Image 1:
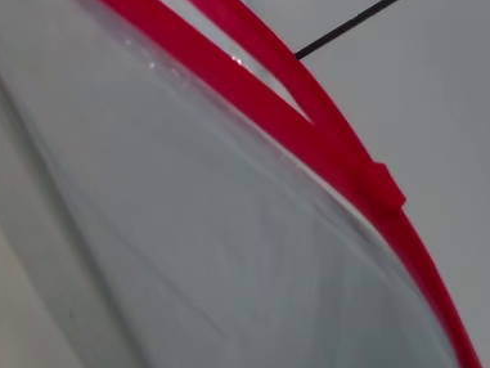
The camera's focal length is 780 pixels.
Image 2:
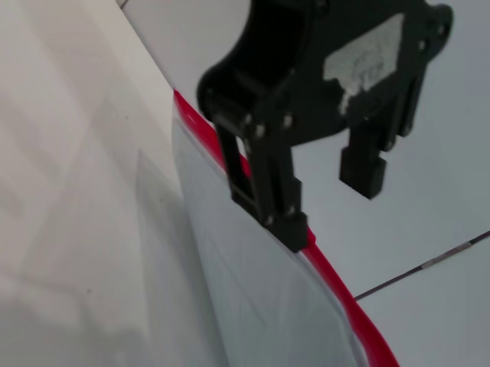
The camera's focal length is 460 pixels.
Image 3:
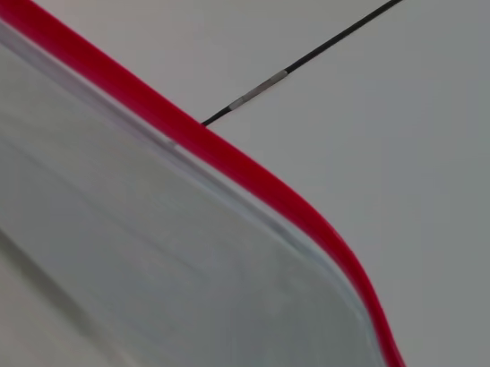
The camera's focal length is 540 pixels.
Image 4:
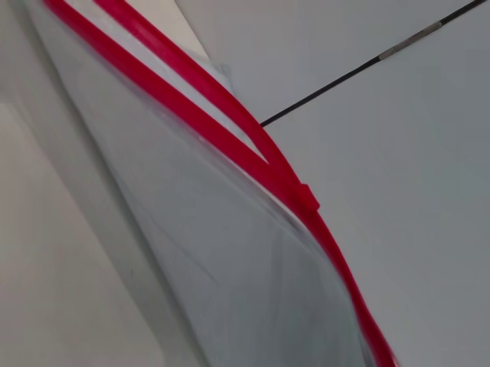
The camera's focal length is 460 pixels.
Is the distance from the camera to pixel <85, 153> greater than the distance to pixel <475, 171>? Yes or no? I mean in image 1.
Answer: No.
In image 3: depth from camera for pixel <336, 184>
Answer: About 14.6 inches.
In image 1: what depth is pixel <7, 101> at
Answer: About 9.9 inches.
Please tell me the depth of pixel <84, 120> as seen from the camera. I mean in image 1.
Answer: About 10.6 inches.
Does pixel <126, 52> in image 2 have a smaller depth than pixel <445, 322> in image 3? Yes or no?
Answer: No.
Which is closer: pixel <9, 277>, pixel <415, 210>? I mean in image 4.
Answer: Pixel <9, 277>.
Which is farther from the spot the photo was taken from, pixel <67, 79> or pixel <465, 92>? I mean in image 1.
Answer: Pixel <465, 92>.
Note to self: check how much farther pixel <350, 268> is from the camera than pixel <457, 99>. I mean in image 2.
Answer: About 3.2 inches.
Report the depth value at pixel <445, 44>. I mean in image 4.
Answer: About 12.5 inches.
